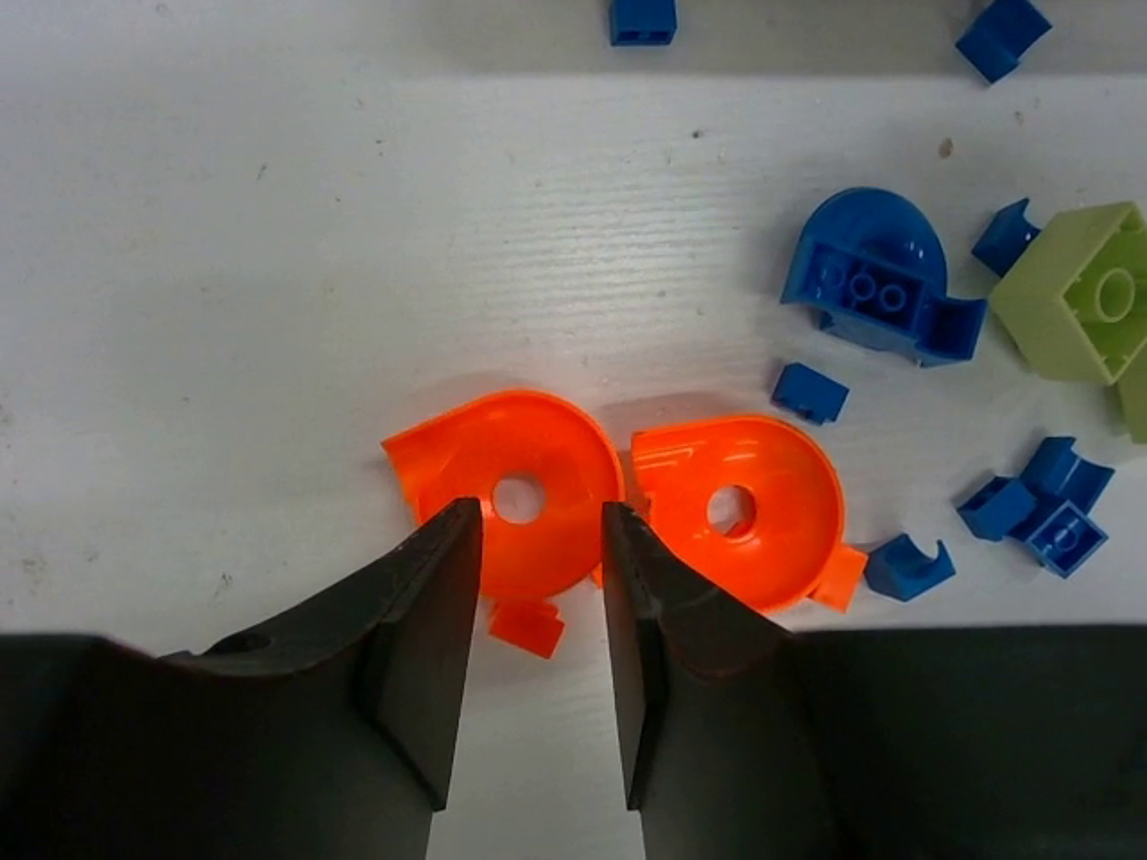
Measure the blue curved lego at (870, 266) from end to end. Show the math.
Real size ≈ 4.9 cm
Opposite edges: (797, 243), (985, 304)
Size in the image = √((985 − 797)² + (304 − 243)²) = 198 px
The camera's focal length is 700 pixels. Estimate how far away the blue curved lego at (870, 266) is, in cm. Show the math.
Distance from the camera = focal length × real size ÷ size in the image = 700 × 4.9 ÷ 198 = 17.3 cm
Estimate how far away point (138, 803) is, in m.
0.040
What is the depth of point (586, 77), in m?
0.180
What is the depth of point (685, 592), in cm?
9.4
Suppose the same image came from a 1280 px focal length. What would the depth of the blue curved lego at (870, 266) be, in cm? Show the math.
Distance from the camera = focal length × real size ÷ size in the image = 1280 × 4.9 ÷ 198 = 31.7 cm
